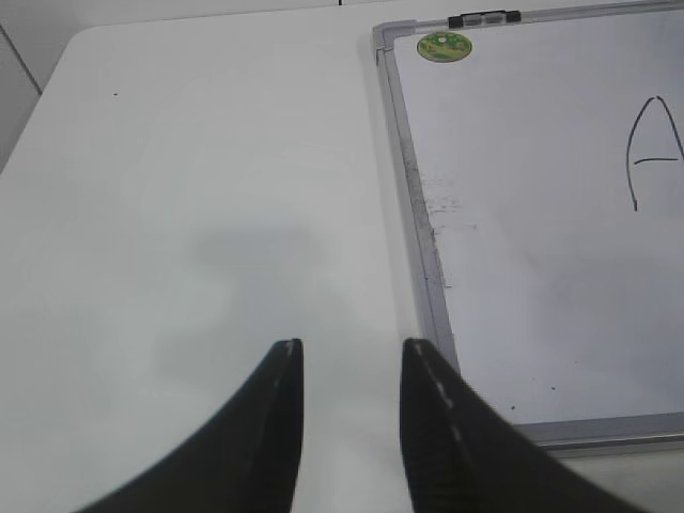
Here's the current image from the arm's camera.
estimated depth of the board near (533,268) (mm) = 364
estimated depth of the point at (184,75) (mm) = 549
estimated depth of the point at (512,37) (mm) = 535
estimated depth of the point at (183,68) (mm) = 556
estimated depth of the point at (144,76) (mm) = 552
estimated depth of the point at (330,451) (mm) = 303
